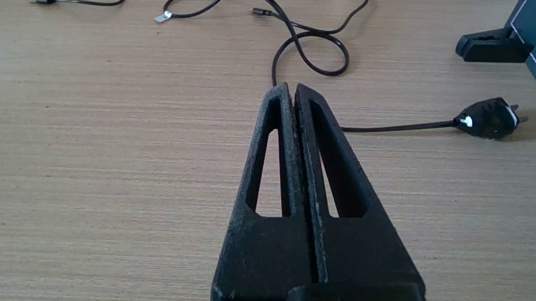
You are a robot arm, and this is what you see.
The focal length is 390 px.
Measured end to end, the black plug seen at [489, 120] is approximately 4.6 cm.
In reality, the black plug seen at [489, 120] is 3.1 cm wide.
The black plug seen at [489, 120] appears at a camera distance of 30.4 cm.
